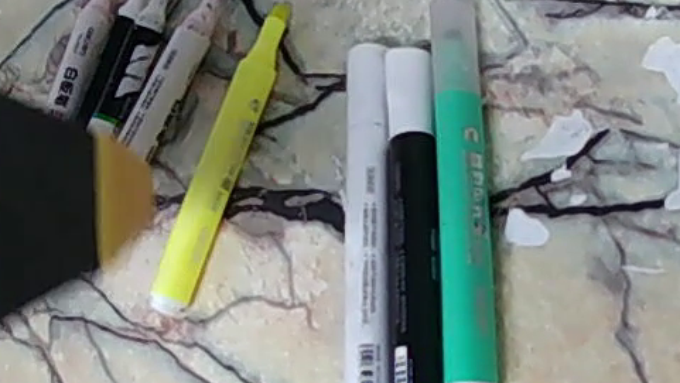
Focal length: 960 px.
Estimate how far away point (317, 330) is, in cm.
31.3
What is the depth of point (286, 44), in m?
0.359
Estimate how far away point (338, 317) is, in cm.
31.0
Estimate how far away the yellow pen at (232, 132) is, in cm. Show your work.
Physical size ≈ 12.3 cm
Edges: (165, 311), (280, 6)
Size in pixels = sqrt((280 - 165)^2 + (311 - 6)^2) = 326 px
Depth = focal length * physical size / size in pixels = 960 * 12.3 / 326 = 36.2 cm
